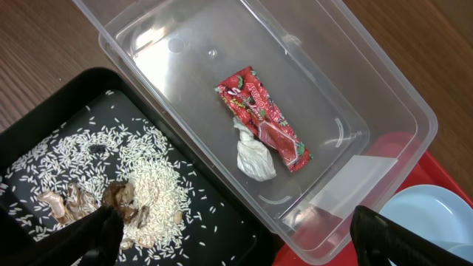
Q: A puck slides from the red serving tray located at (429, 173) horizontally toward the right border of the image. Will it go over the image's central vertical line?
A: no
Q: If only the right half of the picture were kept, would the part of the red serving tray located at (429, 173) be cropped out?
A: no
